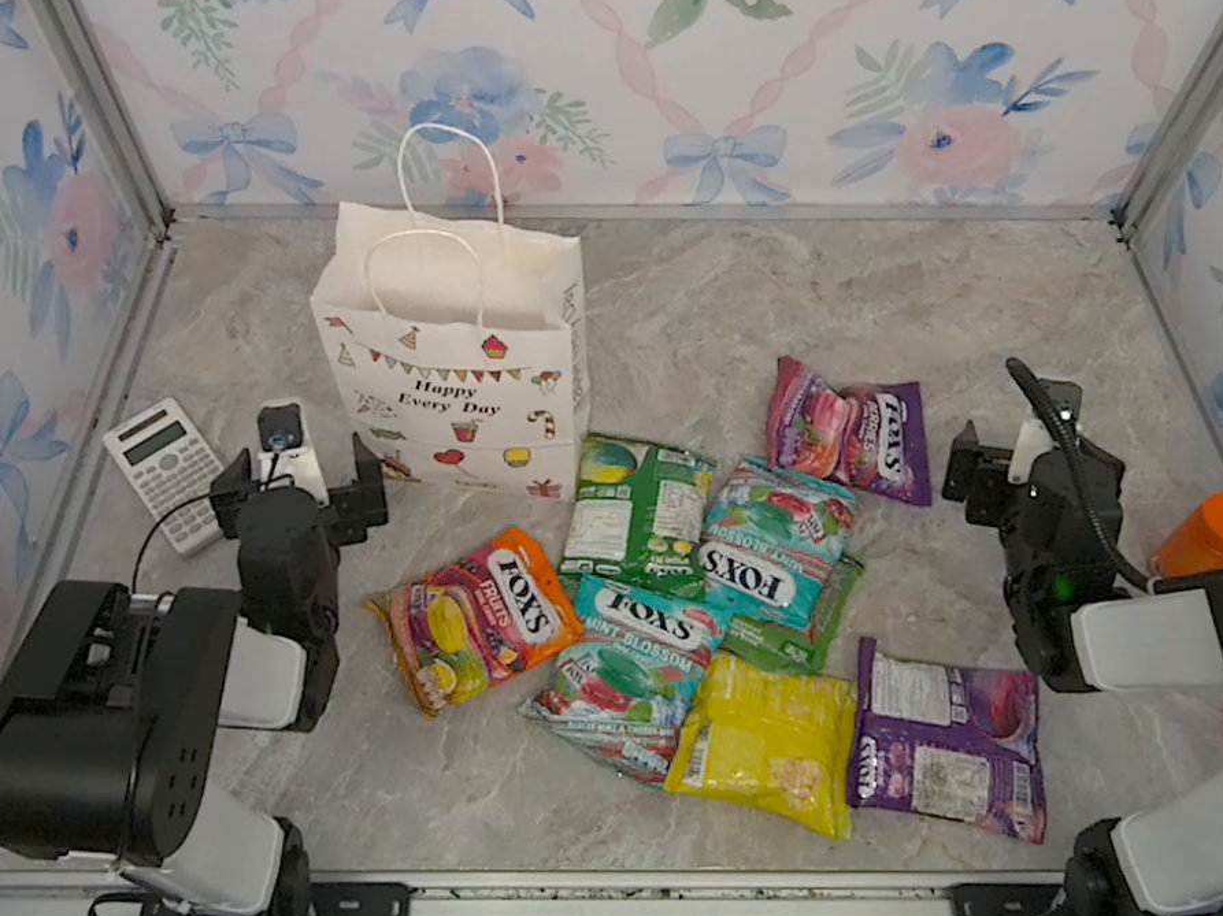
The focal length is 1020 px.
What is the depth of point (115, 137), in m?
1.141
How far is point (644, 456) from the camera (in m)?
0.983
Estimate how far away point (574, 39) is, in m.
1.086
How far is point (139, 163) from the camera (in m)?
1.192
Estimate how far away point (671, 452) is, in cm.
99.3
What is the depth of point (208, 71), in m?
1.117
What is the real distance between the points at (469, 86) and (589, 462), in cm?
44.3
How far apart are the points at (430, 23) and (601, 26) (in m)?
0.180
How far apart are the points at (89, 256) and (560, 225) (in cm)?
53.0
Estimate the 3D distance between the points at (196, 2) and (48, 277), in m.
0.321
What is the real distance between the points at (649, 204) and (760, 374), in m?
0.295
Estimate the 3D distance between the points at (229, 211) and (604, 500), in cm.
63.3
